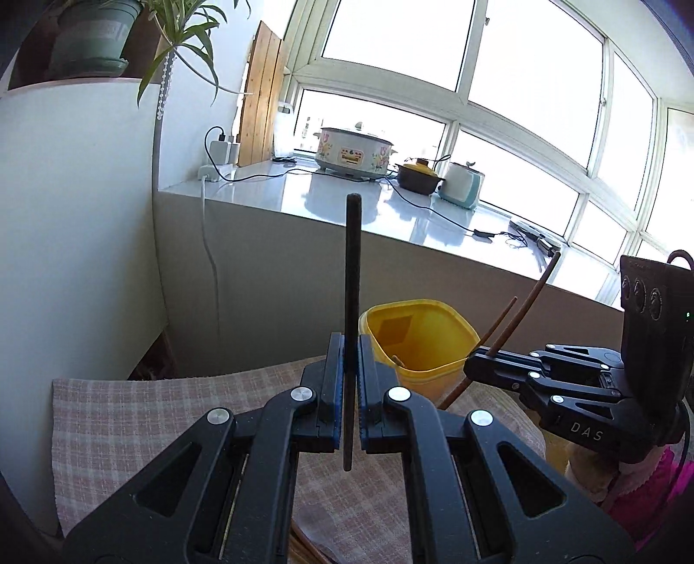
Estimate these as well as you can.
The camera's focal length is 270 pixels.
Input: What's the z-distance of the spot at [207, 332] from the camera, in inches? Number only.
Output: 20.5
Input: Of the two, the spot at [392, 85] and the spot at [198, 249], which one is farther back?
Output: spot at [392, 85]
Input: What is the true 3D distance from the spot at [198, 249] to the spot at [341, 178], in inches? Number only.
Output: 19.9
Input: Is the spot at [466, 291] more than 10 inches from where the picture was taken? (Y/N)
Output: Y
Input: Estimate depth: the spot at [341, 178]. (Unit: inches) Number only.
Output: 31.0
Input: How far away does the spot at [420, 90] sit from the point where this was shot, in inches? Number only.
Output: 34.3
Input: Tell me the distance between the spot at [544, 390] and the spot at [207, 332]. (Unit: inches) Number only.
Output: 23.1
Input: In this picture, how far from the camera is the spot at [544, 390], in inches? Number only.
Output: 4.4
